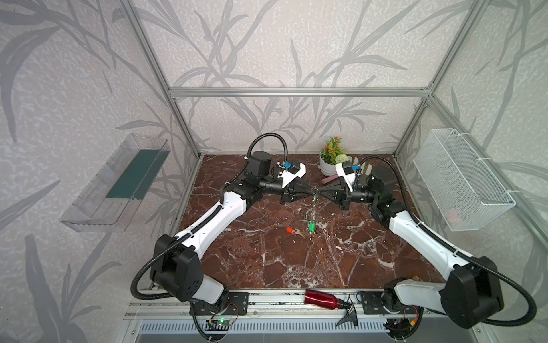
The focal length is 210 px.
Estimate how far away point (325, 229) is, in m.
0.939
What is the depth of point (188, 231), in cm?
45.4
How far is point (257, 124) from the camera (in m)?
1.131
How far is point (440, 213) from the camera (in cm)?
77.6
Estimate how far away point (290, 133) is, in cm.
119.1
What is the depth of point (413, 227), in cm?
52.9
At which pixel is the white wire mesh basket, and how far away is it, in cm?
(467, 195), 64.7 cm
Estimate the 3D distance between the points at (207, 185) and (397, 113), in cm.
105.9
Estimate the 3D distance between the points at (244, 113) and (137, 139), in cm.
48.2
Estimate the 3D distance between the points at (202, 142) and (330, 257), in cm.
92.8
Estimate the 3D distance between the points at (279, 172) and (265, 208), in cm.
43.2
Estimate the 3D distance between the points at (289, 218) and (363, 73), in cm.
73.3
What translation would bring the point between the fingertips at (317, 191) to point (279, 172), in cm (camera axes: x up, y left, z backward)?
6.2, 12.0, 6.6
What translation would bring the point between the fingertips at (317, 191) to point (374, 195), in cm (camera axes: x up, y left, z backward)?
-0.8, -17.0, 4.5
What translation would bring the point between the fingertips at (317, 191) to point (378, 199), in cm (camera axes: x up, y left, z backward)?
-1.8, -17.1, 7.4
